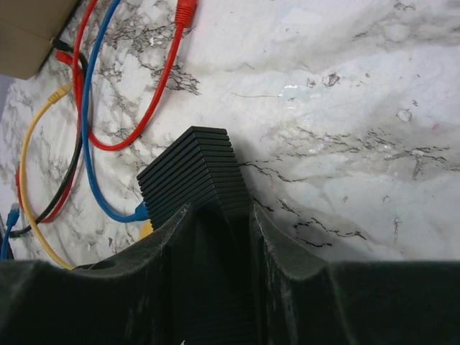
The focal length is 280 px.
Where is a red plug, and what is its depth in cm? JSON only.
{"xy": [184, 21], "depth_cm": 22.1}
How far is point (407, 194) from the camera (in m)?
0.125
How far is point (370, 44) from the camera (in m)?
0.141
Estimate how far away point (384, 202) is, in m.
0.131
